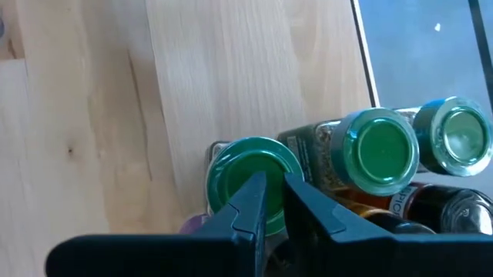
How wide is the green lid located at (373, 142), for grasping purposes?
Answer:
~4.4 centimeters
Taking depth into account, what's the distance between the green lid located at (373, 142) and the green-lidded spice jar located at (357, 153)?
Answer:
~1.1 centimeters
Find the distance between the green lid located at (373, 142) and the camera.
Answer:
~12.2 centimeters
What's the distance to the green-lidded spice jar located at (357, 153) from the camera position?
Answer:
~11.9 centimeters
